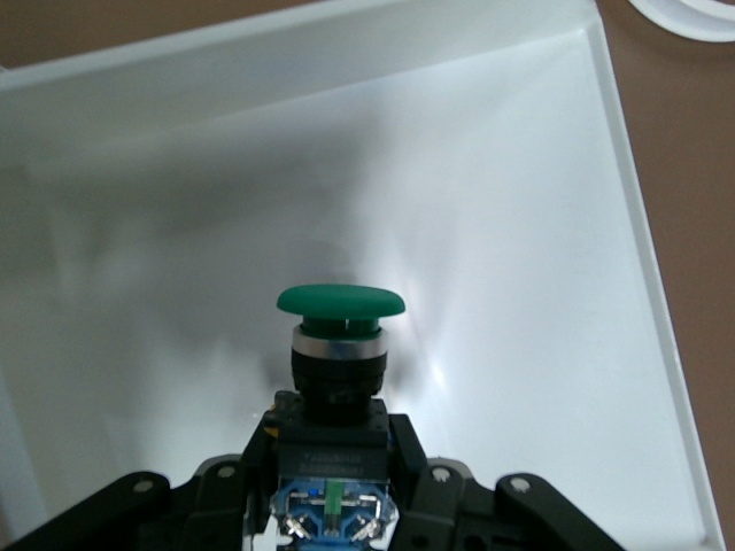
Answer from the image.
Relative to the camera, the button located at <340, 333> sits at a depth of 5.4 inches.
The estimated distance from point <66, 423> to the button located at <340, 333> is 6.1 inches.
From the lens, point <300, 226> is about 8.1 inches away.
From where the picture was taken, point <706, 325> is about 10.5 inches away.
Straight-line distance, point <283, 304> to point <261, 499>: 2.2 inches.
